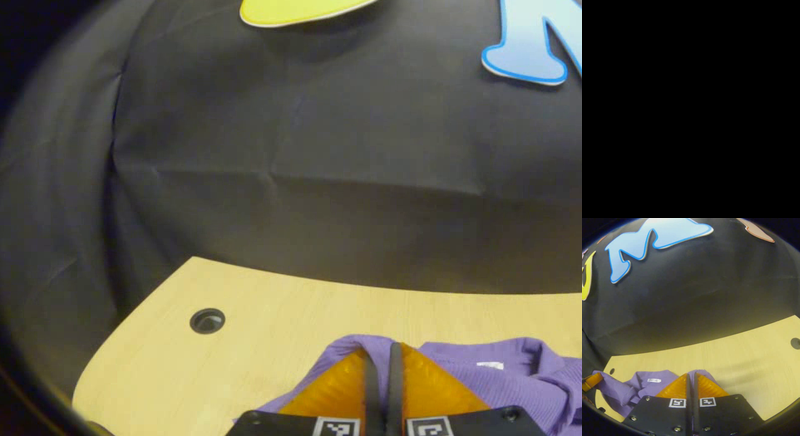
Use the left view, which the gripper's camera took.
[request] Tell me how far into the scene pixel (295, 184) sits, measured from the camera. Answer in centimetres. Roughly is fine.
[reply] Close to 43 centimetres.
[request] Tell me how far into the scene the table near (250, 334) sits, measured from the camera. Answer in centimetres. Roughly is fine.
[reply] Close to 34 centimetres.
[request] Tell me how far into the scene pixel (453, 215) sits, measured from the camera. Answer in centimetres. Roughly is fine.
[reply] Close to 32 centimetres.
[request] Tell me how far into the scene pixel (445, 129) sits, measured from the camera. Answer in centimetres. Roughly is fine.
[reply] Close to 29 centimetres.
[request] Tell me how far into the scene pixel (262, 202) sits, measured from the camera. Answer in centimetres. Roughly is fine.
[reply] Close to 47 centimetres.
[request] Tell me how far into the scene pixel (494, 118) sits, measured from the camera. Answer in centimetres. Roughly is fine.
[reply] Close to 25 centimetres.
